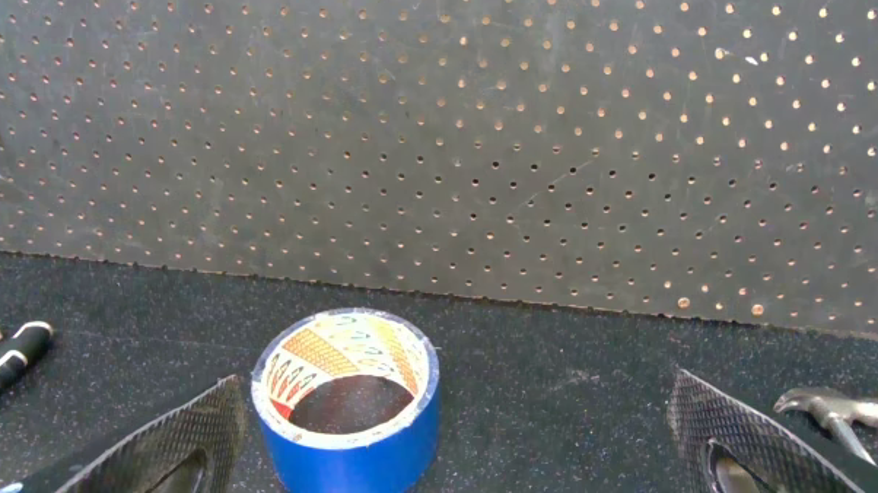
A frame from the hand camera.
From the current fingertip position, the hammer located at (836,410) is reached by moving 21 centimetres to the right, 14 centimetres down and 11 centimetres forward.
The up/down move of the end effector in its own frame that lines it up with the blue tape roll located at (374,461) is 11 centimetres down.
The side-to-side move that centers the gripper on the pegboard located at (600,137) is 9 centimetres to the right.
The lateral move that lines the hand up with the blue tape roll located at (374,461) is 4 centimetres to the left.
